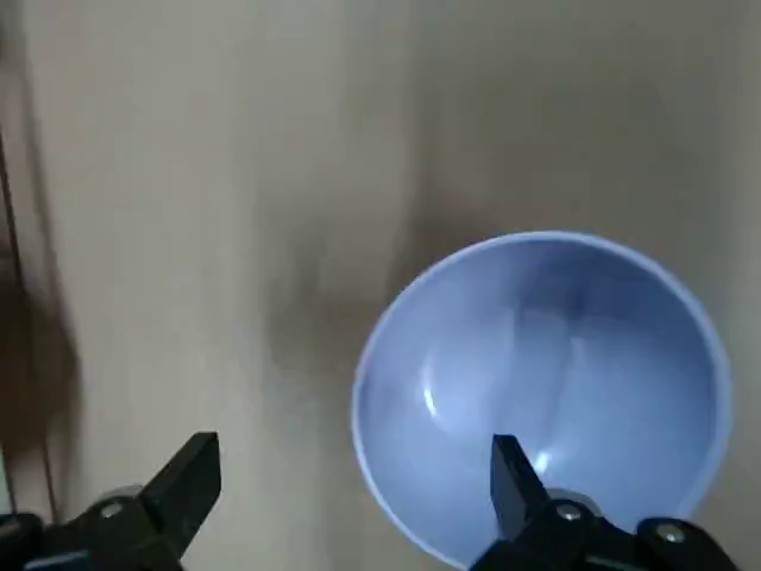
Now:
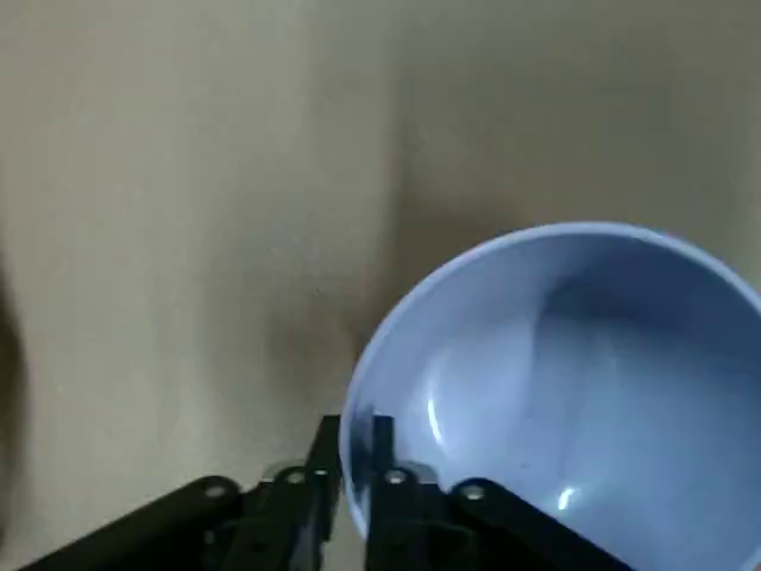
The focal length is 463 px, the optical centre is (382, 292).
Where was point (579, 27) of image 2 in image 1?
[527, 78]
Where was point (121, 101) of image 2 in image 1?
[157, 149]
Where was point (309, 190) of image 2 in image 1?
[311, 217]
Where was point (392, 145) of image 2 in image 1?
[378, 178]
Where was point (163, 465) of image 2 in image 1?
hidden
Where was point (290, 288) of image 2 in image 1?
[298, 297]
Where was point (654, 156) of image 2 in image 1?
[595, 179]
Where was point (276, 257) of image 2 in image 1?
[285, 272]
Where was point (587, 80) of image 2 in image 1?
[537, 119]
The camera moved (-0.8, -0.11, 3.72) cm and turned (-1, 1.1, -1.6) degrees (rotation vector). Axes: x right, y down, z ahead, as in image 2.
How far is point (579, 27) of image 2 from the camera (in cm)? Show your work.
In image 1: (527, 78)
Lens distortion: small
Without the rotation = (527, 78) rotated by (1, -1.1, 1.6) degrees = (524, 73)
Shift in x = 524 - 579 = -55 px
Pixels from centre = 524 - 382 = 142 px
Depth = (focal length * move right - pixels from centre * move ahead) / shift = (463 * (-0.8) - 142 * 3.72) / (-55) = (-370.4 - 528.24) / (-55) = -898.64 / (-55) = 16.3 cm
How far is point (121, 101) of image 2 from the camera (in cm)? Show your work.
In image 1: (157, 149)
Lens distortion: small
Without the rotation = (157, 149) rotated by (1, -1.1, 1.6) degrees = (149, 132)
Shift in y = 132 - 101 = 31 px
Pixels from centre = 132 - 292 = -160 px
Depth = (focal length * move down - pixels from centre * move ahead) / shift = (463 * (-0.11) - (-160) * 3.72) / 31 = (-50.93 - (-595.2)) / 31 = 544.27 / 31 = 17.6 cm
